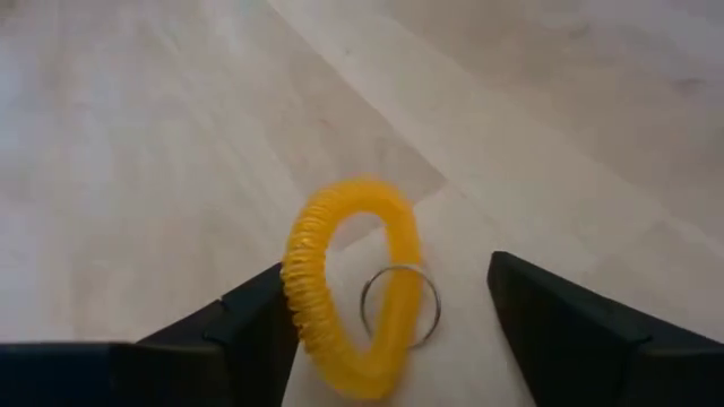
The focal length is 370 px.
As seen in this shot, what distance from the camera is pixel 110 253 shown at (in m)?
0.143

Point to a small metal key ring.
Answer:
(398, 305)

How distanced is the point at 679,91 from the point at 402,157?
0.356 feet

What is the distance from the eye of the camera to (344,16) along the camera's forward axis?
209 millimetres

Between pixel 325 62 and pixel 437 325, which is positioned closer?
pixel 437 325

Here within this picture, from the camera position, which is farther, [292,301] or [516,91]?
[516,91]

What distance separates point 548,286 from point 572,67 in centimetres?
11.8

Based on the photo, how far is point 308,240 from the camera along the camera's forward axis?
0.088 m

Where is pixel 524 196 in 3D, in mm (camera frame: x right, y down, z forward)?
(55, -4, 125)

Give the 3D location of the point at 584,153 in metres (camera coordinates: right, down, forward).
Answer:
(0.079, -0.019, 0.131)

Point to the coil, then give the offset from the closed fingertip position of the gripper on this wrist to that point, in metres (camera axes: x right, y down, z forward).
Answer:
(296, 296), offset (-0.026, 0.003, -0.024)

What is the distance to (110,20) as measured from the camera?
26.1 cm

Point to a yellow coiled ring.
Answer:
(308,262)

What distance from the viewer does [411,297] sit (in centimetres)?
10.9

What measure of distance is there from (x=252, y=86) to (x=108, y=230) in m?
0.094

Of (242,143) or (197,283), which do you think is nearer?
(197,283)

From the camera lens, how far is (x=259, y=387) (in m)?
0.070

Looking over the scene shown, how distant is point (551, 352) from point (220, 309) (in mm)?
68

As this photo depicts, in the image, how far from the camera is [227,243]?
136mm

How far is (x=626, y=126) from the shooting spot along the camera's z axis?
134mm
